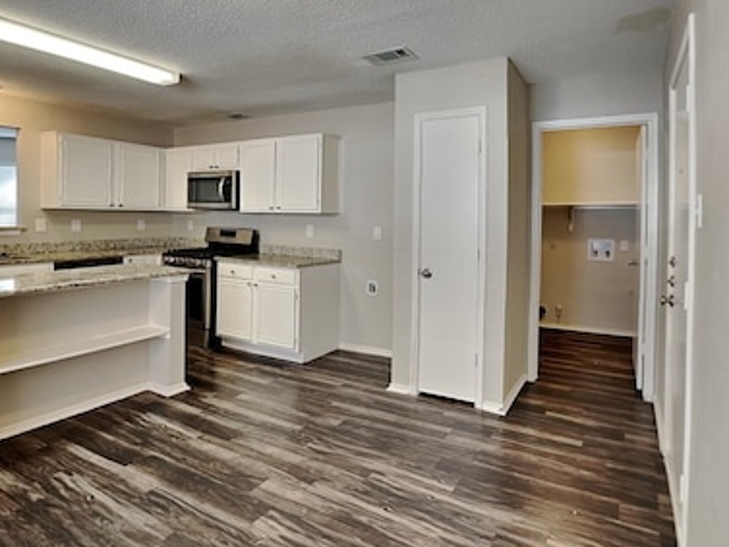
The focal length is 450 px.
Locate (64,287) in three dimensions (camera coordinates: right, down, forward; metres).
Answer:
(-1.62, 0.05, 2.80)

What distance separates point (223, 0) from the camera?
2.32 meters

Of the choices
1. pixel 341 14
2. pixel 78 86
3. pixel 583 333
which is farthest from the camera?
pixel 583 333

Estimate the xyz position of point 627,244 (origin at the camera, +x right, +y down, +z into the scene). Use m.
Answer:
(2.86, -0.32, 4.49)

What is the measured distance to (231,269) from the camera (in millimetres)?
4556

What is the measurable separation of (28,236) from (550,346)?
16.9ft

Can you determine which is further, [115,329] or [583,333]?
[583,333]

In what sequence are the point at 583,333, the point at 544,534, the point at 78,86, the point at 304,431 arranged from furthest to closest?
the point at 583,333, the point at 78,86, the point at 304,431, the point at 544,534

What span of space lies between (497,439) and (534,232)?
5.27ft

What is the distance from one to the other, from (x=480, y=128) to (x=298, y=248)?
99.8 inches

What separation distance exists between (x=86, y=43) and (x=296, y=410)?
270 centimetres

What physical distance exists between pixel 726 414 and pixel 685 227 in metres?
0.99

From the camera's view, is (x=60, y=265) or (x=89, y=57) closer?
(x=89, y=57)

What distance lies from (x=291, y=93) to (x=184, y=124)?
7.35 ft

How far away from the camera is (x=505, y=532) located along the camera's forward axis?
1.93 meters

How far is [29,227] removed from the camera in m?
4.78

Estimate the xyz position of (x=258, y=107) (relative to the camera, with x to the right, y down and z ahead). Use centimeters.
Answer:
(-99, -166, 451)

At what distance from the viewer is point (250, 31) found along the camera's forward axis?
105 inches

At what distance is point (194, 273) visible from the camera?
4.70 metres

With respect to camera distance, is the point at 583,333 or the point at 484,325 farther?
the point at 583,333

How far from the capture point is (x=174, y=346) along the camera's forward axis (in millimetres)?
3584

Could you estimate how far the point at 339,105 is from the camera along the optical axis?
4.30m

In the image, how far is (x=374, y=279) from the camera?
4.38 meters
